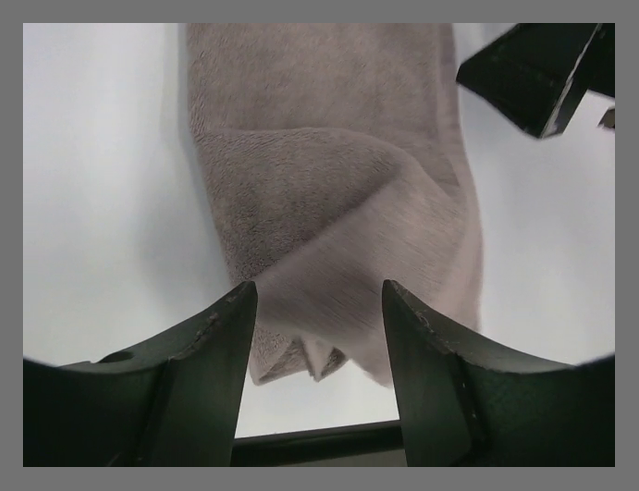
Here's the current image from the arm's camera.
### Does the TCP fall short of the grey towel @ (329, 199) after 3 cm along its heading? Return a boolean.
true

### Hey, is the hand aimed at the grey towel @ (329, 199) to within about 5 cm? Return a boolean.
true

